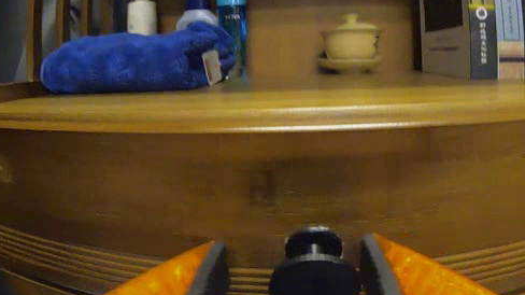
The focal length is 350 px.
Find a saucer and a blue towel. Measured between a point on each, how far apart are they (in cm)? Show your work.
Saucer: at (343, 65), depth ~ 43.9 cm
Blue towel: at (114, 61), depth ~ 29.6 cm
Offset across the image ~ 23.0 cm
Depth offset = 43.9 - 29.6 = 14.3 cm
Total distance = sqrt(offset across the image**2 + depth offset**2) = sqrt(23.0**2 + 14.3**2) = 27.1 cm
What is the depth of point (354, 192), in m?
0.162
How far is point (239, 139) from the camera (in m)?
0.161
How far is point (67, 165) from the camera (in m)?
0.169
